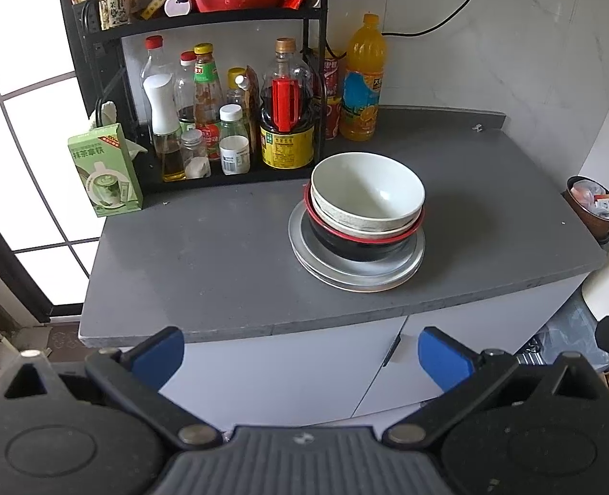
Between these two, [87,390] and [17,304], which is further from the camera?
[17,304]

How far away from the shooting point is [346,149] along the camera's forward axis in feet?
2.45

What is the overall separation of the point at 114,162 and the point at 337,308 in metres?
0.42

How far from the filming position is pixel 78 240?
967 millimetres

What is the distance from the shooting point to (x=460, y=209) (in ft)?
2.08

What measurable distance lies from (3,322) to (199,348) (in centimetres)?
129.6

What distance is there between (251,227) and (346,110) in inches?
13.63

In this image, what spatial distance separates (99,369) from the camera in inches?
3.07

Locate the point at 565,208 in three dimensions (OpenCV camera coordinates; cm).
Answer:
(60.5, -8.9, 66.5)

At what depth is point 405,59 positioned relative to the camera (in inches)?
28.31

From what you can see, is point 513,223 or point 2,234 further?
point 2,234

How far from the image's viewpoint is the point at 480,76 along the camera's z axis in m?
0.77

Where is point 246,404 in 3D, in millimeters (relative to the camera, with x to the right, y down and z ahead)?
(-127, 349, 734)

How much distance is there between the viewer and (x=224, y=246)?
21.75 inches

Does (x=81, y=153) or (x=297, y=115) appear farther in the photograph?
(x=297, y=115)

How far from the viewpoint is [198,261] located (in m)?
0.53

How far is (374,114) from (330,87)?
11.3cm

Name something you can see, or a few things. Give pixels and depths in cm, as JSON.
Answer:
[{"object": "orange bottle", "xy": [363, 78], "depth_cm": 65.4}, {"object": "grey worktop", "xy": [220, 270], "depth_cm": 52.1}, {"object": "green carton", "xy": [107, 174], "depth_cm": 52.6}]
